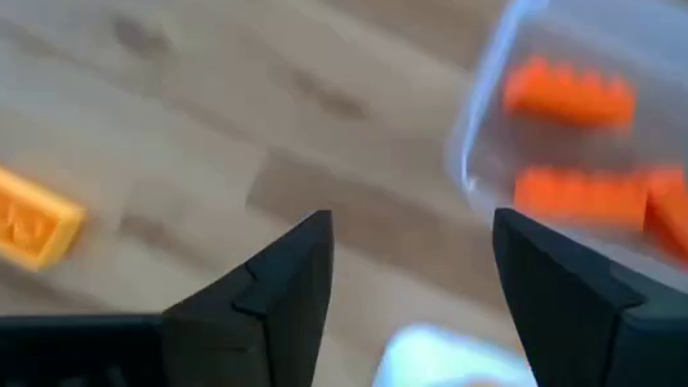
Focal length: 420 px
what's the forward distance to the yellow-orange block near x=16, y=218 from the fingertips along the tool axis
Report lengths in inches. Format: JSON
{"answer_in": 4.2}

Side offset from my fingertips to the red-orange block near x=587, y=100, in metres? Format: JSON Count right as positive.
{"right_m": 0.107}

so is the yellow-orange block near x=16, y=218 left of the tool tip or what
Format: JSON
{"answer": true}

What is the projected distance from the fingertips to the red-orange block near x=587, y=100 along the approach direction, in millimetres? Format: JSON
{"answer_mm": 136}

